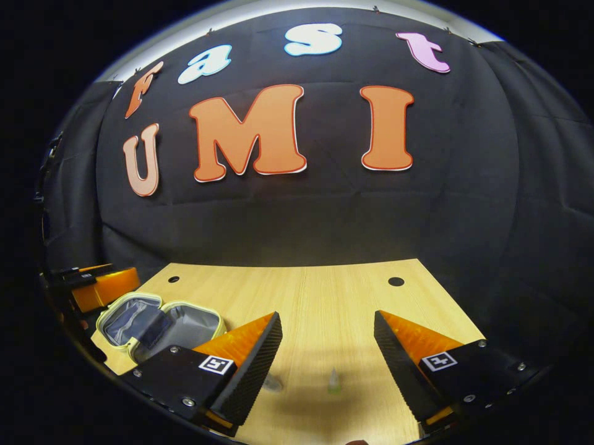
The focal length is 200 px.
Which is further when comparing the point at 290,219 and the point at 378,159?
the point at 290,219

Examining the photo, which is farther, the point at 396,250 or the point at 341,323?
the point at 396,250

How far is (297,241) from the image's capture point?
0.662 metres

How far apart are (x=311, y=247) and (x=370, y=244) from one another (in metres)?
0.203

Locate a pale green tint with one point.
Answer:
[335, 382]

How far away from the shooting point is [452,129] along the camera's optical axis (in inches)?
16.77

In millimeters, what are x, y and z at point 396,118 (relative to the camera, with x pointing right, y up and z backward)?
(274, 349, -448)

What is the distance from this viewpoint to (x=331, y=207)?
595 millimetres

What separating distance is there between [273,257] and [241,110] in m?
0.562

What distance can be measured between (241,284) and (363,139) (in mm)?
644

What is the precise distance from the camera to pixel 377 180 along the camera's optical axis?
54.1 cm

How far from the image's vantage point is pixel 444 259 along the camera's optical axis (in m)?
0.620

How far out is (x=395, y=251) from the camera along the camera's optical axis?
2.115 feet

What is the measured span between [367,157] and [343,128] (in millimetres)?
118

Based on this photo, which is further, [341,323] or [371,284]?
[371,284]

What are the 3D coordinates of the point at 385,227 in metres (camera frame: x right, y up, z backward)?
(0.291, -0.016, -0.606)

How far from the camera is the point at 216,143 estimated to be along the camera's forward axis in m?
0.527

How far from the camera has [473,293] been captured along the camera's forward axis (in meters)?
0.513
